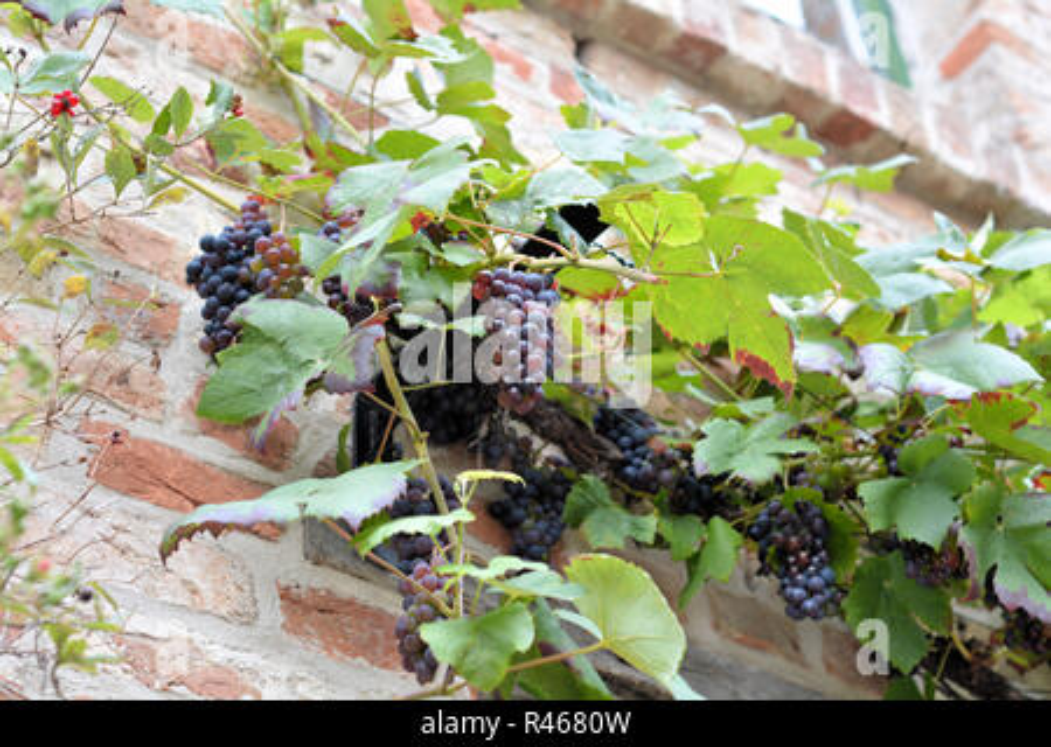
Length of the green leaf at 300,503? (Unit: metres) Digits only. 0.19
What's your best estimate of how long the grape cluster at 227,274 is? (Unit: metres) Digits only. 0.13
